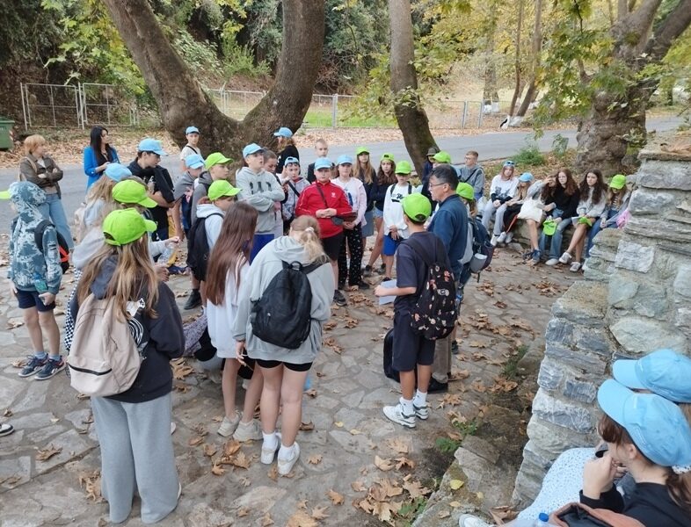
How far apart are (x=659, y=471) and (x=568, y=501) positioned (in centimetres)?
87

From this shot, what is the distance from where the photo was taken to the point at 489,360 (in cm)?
562

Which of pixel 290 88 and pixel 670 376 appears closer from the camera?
pixel 670 376

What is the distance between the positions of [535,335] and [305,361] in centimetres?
396

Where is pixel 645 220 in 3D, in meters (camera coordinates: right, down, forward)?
(1.71, -0.25, 2.73)

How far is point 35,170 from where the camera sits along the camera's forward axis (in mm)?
6555

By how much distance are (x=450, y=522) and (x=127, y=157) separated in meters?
17.0

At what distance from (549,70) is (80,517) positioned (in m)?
8.58

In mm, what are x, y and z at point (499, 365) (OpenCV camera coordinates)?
(1780, 1182, 5527)

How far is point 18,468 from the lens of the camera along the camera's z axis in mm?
3588

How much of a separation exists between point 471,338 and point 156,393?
421 centimetres

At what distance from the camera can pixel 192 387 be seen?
4.70 m

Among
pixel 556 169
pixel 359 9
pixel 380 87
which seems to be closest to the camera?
pixel 380 87

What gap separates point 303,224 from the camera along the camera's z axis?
3.75m

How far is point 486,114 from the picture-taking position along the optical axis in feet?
114

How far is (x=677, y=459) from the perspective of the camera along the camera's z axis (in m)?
1.74

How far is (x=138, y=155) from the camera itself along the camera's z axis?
6262mm

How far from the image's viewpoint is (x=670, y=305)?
8.80 ft

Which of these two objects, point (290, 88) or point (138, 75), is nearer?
point (290, 88)

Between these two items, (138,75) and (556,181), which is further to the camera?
(138,75)

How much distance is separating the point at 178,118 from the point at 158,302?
6.01m

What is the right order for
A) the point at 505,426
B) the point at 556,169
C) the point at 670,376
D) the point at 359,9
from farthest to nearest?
the point at 359,9 > the point at 556,169 > the point at 505,426 > the point at 670,376

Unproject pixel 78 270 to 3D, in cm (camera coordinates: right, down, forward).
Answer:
(-220, 5, 396)
